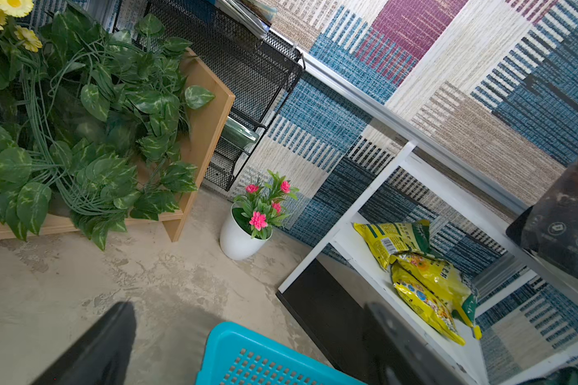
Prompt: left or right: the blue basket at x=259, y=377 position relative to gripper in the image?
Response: right

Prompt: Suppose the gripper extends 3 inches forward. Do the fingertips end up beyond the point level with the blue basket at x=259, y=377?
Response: No

